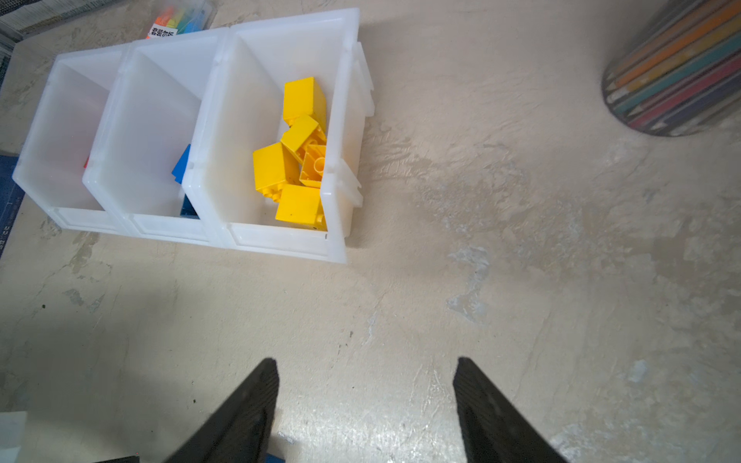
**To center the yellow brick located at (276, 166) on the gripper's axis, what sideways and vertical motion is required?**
Move 81mm to the left and 26mm up.

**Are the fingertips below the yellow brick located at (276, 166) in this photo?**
Yes.

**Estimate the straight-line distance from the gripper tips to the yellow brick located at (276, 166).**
Looks like 199mm.

